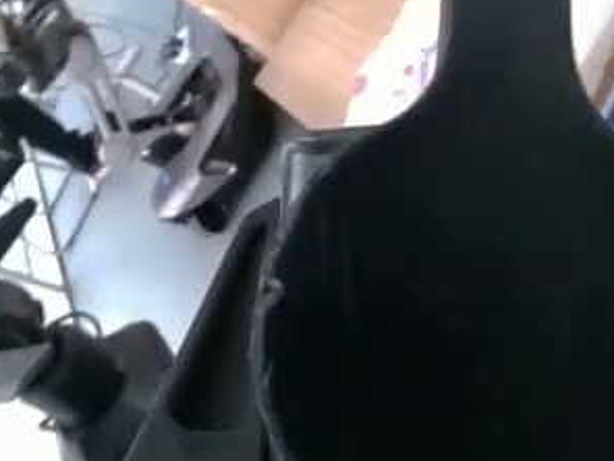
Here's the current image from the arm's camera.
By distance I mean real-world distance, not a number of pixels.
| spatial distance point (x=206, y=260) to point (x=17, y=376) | 1565 mm |
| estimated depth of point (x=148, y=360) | 685 mm |
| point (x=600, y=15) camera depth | 484 mm |
